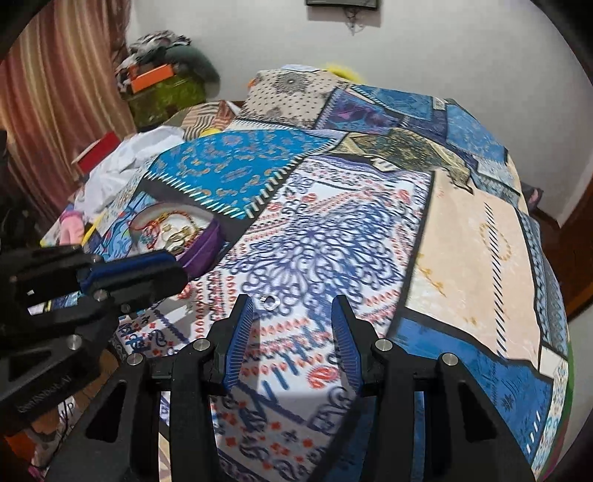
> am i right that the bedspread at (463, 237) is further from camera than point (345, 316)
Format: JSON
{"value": true}
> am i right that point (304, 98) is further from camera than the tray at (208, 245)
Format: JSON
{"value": true}
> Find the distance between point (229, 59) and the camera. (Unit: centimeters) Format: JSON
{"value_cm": 116.8}
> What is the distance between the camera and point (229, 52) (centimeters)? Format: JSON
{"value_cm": 112.2}
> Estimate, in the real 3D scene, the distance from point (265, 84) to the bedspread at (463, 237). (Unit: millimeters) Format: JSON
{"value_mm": 596}
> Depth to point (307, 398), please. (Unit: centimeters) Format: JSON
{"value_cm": 9.6}
